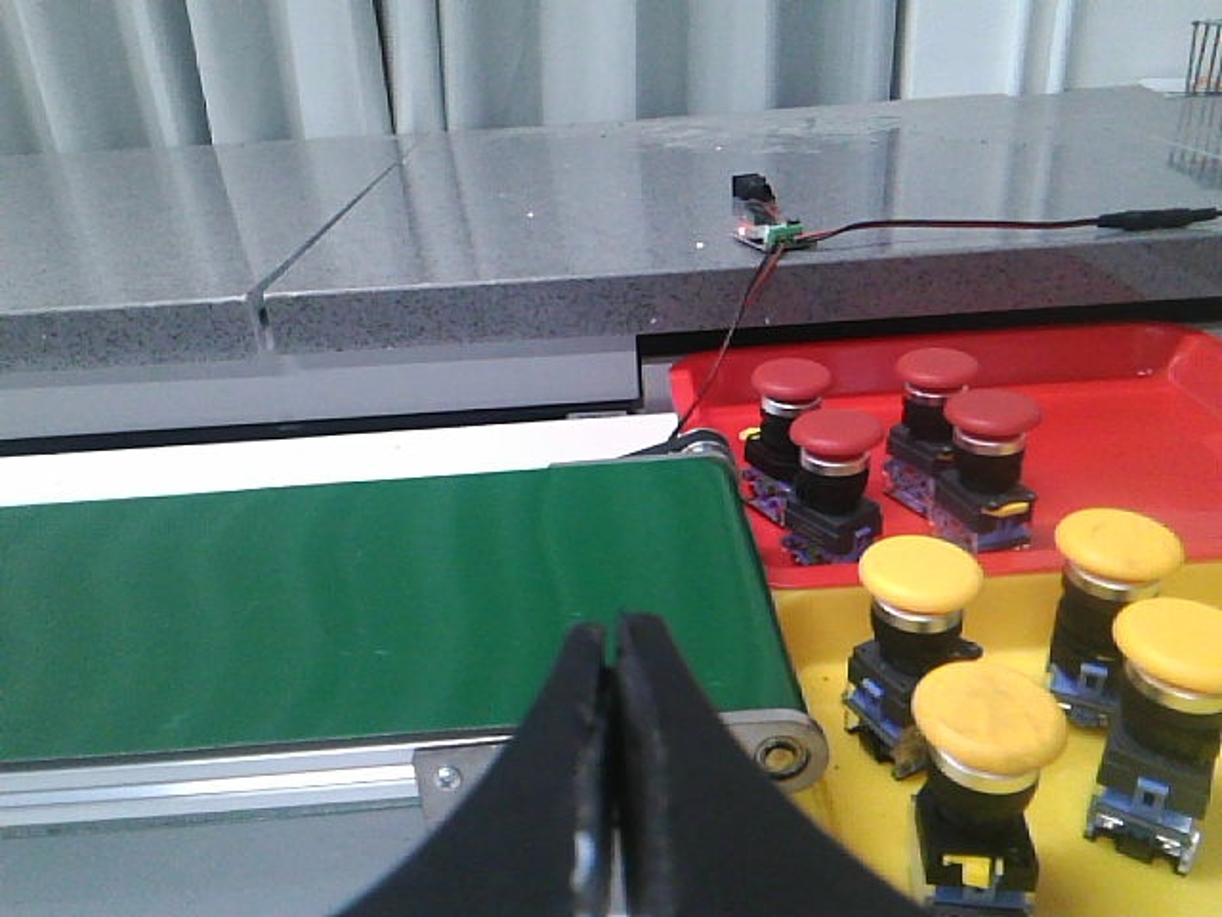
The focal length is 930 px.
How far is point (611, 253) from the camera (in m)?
0.582
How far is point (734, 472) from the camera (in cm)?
38.5
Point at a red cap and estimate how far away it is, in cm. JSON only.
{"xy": [982, 411], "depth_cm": 39.2}
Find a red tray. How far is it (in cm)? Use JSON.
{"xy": [1127, 438], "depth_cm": 51.6}
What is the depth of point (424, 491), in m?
0.379
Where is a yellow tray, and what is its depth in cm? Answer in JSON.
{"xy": [860, 803], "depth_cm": 31.0}
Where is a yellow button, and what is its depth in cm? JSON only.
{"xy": [919, 574], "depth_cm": 29.4}
